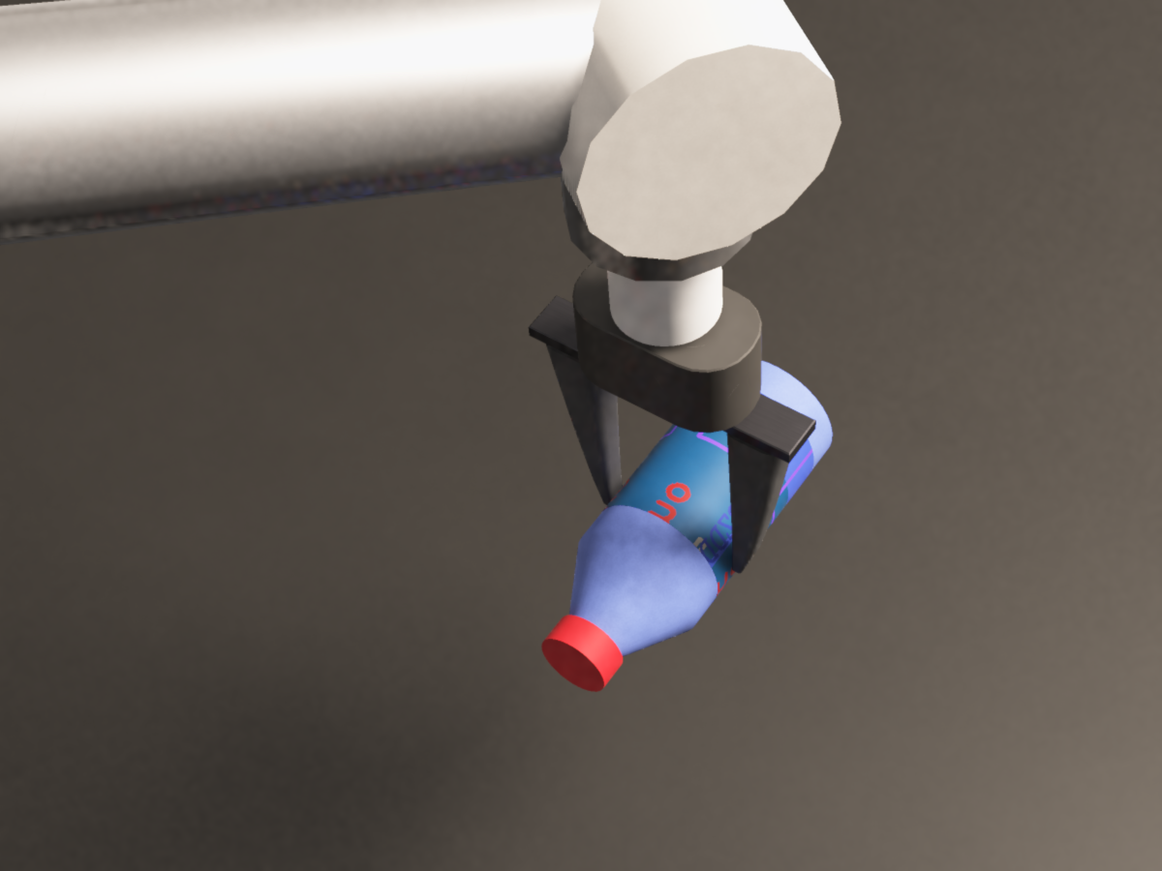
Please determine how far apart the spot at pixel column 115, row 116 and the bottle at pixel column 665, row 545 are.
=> About 13.4 inches, straight-line.
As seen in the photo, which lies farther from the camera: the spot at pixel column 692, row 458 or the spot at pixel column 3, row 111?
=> The spot at pixel column 692, row 458, by depth.
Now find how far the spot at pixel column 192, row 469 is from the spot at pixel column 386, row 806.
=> 9.3 inches
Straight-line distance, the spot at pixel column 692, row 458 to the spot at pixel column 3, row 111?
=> Looks like 14.8 inches.
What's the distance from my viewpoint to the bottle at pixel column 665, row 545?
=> 35.8 inches or so.
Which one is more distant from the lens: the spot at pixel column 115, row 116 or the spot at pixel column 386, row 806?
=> The spot at pixel column 386, row 806 is deeper.
